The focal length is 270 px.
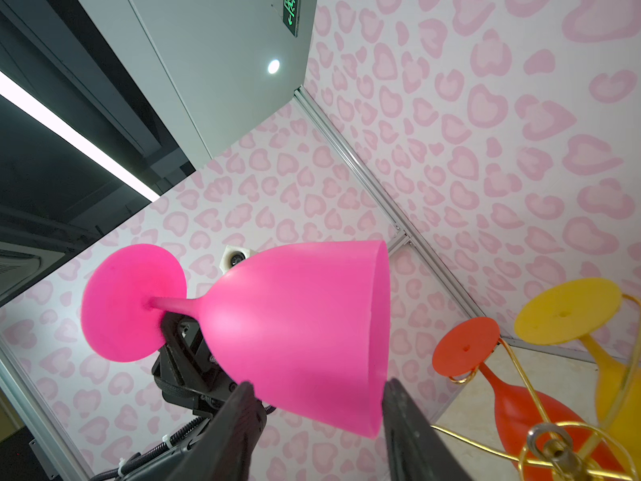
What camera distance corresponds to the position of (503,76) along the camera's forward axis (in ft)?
1.390

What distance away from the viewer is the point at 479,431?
59.9cm

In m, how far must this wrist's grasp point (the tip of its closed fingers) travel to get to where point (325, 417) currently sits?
0.028

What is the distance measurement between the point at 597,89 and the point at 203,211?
83.8cm

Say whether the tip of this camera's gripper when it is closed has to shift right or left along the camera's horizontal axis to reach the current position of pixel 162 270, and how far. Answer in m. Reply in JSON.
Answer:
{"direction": "left", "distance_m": 0.116}

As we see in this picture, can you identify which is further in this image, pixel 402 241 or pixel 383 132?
pixel 402 241

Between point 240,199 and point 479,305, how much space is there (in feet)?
2.565

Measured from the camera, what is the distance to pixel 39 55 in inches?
69.98

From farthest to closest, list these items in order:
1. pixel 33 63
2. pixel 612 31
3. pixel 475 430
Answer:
pixel 33 63 → pixel 475 430 → pixel 612 31

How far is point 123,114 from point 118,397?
8.083ft

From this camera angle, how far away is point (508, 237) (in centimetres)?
58.6

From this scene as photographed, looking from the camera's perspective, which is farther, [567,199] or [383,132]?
[383,132]

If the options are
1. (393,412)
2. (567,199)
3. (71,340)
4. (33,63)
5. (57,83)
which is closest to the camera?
(393,412)

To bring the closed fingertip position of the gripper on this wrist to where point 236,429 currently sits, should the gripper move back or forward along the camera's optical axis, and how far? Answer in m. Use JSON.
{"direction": "back", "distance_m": 0.021}

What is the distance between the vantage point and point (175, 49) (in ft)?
5.511

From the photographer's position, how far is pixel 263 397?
128 millimetres

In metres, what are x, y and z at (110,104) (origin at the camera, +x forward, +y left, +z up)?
(2.172, 1.722, 1.044)

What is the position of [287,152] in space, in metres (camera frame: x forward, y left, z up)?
(0.862, 0.107, 0.264)

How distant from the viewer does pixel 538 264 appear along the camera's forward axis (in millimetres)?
565

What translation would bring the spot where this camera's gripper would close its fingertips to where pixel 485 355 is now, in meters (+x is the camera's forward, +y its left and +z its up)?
(0.148, -0.149, -0.045)

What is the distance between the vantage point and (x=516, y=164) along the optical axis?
1.586 ft

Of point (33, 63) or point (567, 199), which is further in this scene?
point (33, 63)

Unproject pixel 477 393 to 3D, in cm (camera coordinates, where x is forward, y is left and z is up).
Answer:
(68.2, -39.5, -36.1)

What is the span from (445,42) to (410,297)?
614 millimetres

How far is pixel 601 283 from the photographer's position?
21.6 cm

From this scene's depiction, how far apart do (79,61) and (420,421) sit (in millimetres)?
2676

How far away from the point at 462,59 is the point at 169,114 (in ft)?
7.250
